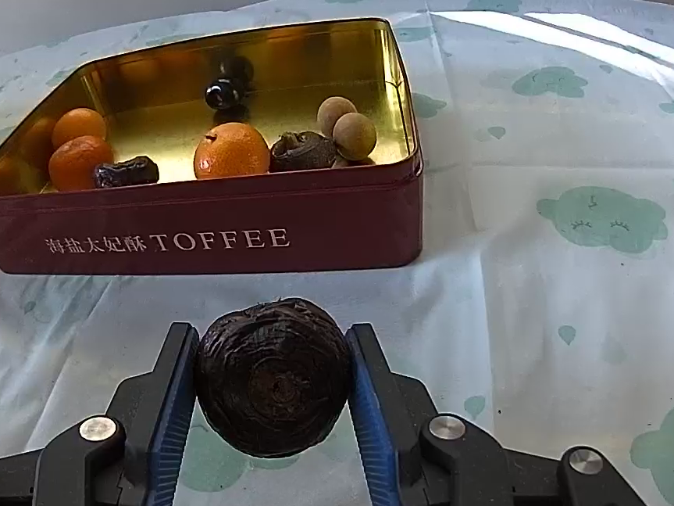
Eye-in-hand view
The span of the dark wrinkled fruit at (270, 365) from edge to edge is 36 mm.
The distance between the lens and the dark wrinkled fruit at (270, 365) is 103 mm.
The small dark round fruit at (304, 150) and the dark wrinkled fruit at (270, 365) are 156 mm apart.
The camera sees the small dark round fruit at (304, 150) at a depth of 243 mm.
